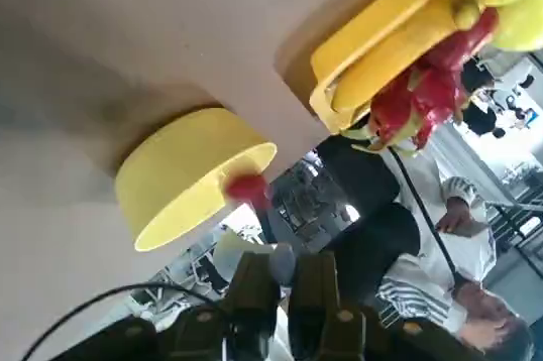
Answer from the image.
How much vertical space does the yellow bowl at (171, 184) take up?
1.9 inches.
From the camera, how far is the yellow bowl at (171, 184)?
8.9 inches.
